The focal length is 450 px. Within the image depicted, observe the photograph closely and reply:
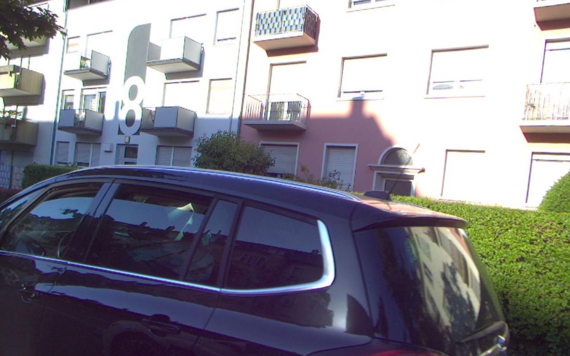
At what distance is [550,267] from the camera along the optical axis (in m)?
4.87

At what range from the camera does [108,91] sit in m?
23.5

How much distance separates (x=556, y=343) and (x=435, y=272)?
4299 millimetres

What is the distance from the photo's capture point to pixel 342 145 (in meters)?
15.5

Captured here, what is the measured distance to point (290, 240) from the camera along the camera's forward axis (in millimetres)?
1826

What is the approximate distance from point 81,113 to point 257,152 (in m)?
14.0

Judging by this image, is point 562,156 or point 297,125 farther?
point 297,125

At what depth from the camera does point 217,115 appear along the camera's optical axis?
1905 cm

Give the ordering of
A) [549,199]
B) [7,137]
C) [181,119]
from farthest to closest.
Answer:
[7,137] > [181,119] > [549,199]

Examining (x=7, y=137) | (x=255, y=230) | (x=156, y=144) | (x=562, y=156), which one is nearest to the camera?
(x=255, y=230)

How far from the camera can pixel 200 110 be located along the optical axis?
19646 mm

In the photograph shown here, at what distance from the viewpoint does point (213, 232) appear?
6.52ft

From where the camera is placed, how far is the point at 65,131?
23957mm

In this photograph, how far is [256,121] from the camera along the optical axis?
17757 mm

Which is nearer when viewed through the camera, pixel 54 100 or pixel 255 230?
pixel 255 230

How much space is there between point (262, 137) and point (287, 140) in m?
1.17

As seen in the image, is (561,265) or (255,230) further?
(561,265)

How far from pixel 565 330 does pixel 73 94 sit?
2585cm

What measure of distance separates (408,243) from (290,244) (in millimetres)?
476

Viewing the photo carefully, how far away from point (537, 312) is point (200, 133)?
53.5 feet

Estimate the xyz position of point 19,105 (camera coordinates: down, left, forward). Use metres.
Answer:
(-4.13, 15.90, 28.43)

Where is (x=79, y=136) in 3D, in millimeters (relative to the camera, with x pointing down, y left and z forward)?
(-2053, 10802, 24605)

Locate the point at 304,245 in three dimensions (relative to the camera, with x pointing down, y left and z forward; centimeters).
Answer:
(25, -7, 170)
